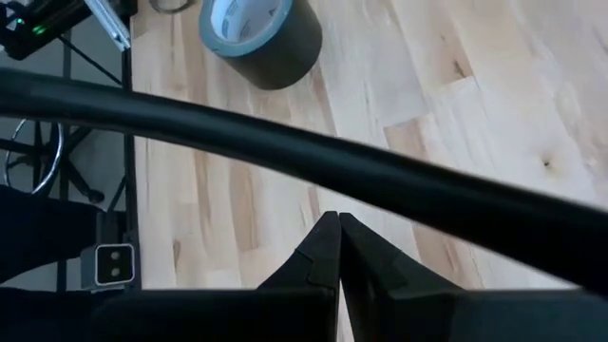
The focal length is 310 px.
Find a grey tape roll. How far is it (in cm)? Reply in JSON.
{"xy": [261, 34], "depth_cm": 26.9}
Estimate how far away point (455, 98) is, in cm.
26.9
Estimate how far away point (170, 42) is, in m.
0.425
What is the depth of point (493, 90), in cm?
25.8
